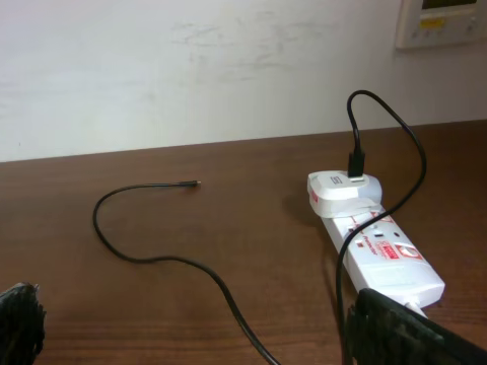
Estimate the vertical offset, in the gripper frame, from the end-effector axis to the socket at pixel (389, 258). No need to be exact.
0.11 meters down.
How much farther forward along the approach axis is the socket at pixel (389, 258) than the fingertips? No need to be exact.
0.17 meters.
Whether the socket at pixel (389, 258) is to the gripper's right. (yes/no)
Yes.
